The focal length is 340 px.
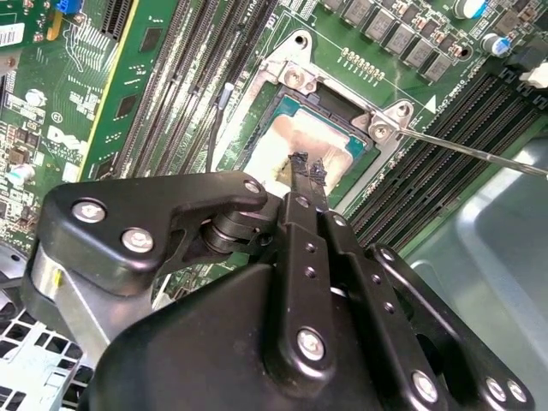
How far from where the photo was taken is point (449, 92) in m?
0.150

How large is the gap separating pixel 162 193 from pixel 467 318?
145 mm

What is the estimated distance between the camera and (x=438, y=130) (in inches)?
6.09

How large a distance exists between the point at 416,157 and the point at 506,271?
0.064 m

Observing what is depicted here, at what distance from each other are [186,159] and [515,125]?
0.155 metres

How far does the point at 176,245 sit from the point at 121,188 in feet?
0.080

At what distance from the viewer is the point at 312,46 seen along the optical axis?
0.141m

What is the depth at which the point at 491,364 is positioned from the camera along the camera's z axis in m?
0.087

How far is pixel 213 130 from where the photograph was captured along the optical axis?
0.528 feet

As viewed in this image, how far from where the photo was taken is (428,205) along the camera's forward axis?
0.180 metres

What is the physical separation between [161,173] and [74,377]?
6.54 inches

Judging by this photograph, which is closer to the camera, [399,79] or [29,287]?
[29,287]

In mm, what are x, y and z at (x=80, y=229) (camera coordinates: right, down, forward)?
(-36, 5, 64)

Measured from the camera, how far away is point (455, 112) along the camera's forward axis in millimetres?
150

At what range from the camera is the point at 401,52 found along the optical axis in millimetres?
139

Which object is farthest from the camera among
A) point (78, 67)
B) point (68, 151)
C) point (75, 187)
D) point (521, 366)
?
point (68, 151)

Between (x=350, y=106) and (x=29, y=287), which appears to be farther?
(x=350, y=106)

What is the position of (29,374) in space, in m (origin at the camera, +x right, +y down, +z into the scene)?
(-0.158, 0.111, 0.219)

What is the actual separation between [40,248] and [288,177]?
0.362 ft

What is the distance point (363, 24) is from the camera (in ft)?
0.439

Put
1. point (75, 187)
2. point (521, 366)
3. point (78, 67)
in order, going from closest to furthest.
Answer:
point (75, 187) → point (521, 366) → point (78, 67)

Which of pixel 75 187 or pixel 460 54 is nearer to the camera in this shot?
pixel 75 187

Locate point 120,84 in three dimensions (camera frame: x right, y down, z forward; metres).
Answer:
(-0.057, -0.045, 0.126)
